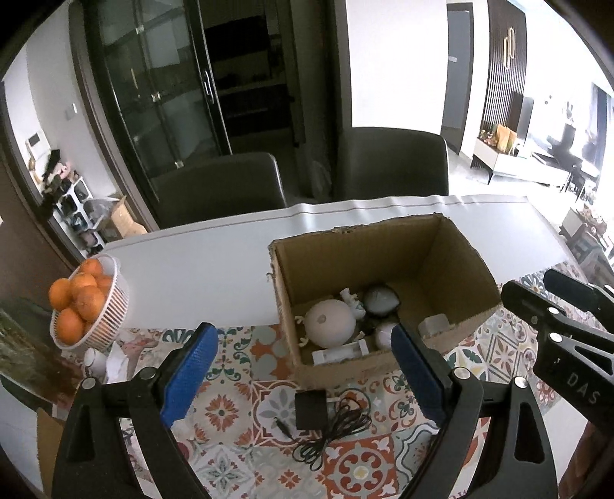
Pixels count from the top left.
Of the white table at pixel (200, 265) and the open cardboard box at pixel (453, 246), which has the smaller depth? The open cardboard box
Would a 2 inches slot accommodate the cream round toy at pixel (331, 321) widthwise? No
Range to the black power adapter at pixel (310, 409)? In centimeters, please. 25.2 centimeters
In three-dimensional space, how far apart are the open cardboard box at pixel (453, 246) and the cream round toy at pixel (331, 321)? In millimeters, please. 193 millimeters
